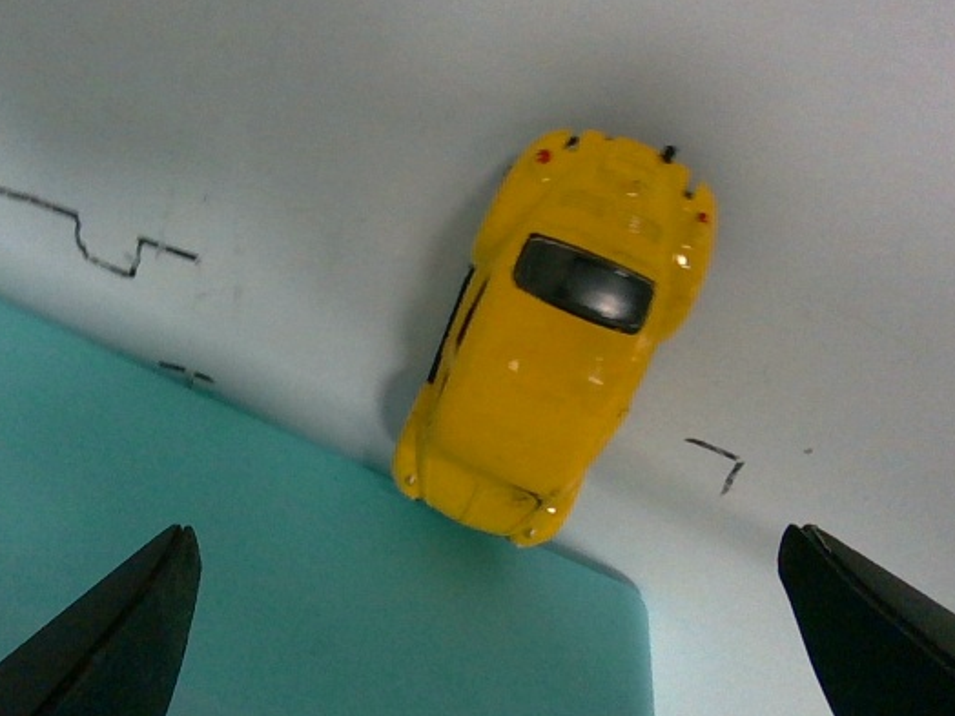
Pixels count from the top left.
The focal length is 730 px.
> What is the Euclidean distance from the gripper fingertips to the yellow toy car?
5.2 cm
